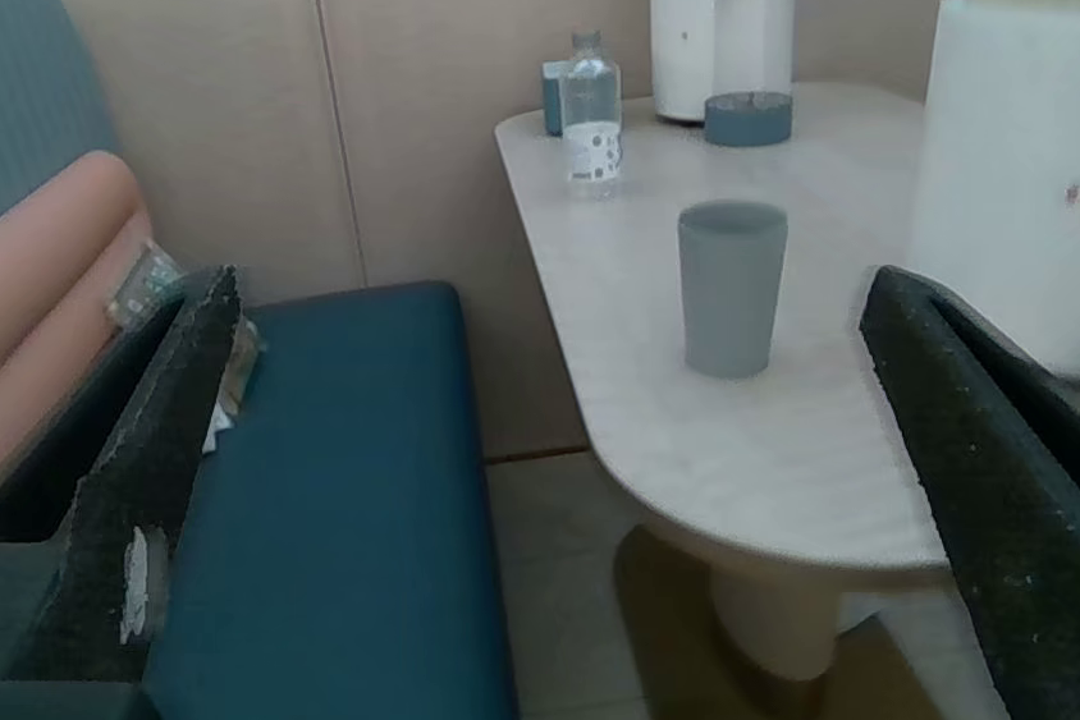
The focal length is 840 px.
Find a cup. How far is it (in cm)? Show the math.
Pixel: (730, 230)
Edges: (733, 201), (733, 377)
Apparent size = 377 - 201 = 176 px
Physical size ≈ 13.0 cm
Distance from the camera = focal length · physical size / apparent size = 840 · 13.0 / 176 = 62.0 cm
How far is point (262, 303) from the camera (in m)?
1.598
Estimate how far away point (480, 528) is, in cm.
93.1
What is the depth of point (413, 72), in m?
1.443
